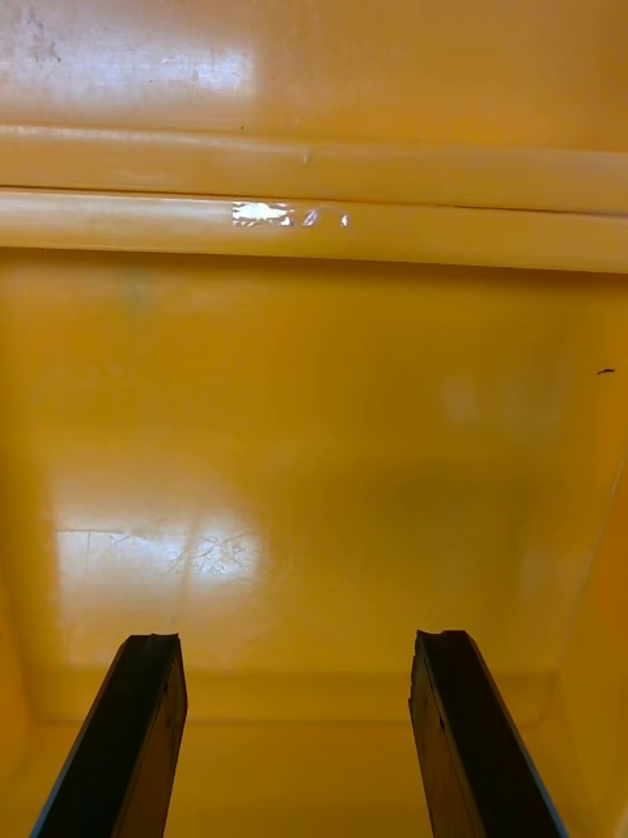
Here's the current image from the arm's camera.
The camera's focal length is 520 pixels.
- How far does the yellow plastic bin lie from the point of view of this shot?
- about 0.211m
